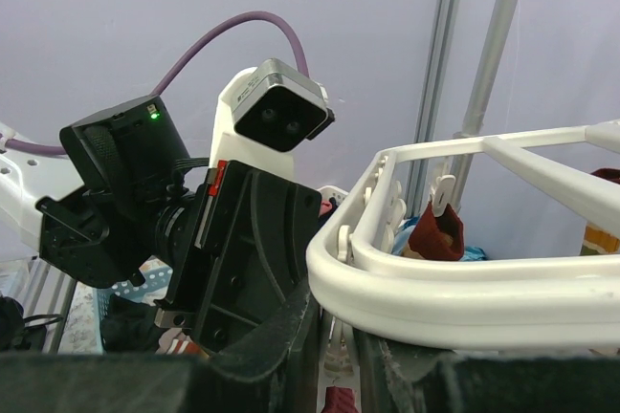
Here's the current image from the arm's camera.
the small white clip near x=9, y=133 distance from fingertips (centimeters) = 32.1
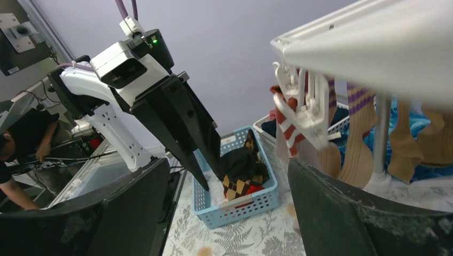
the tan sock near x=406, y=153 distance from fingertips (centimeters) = 41.8
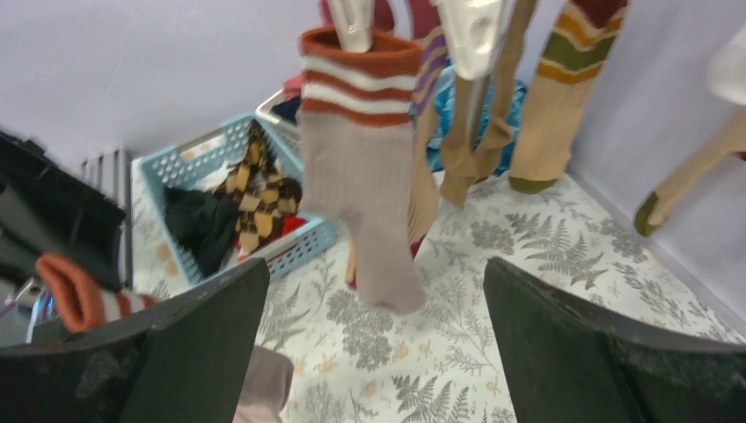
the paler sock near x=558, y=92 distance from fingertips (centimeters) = 38.7
